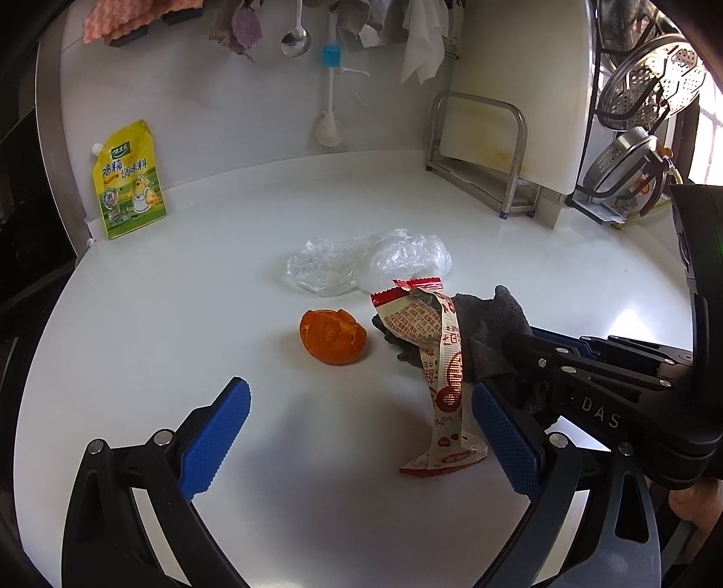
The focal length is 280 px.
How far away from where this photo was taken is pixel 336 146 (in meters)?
0.421

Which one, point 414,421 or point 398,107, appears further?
point 398,107

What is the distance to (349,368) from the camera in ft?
0.582

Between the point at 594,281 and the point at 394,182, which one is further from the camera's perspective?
the point at 394,182

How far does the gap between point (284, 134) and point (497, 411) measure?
0.461 metres

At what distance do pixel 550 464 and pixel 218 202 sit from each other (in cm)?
47.6

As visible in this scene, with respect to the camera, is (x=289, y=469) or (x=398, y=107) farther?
(x=398, y=107)

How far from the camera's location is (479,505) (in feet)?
0.366

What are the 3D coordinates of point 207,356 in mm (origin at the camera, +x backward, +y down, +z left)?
(-177, 39, 113)

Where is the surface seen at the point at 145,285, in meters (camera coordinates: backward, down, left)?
(-0.234, -0.020, 0.236)

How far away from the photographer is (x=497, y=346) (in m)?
0.156

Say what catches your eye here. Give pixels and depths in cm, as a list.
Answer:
- plastic bag (371,263): 20.2 cm
- snack wrapper (445,362): 11.3 cm

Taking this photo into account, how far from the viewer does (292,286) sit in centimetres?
23.5

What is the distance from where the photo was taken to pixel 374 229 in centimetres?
30.8

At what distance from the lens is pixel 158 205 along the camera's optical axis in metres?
0.335

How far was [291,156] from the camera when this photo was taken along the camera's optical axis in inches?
16.04

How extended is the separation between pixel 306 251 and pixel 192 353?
132 mm

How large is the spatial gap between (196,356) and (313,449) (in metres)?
0.112
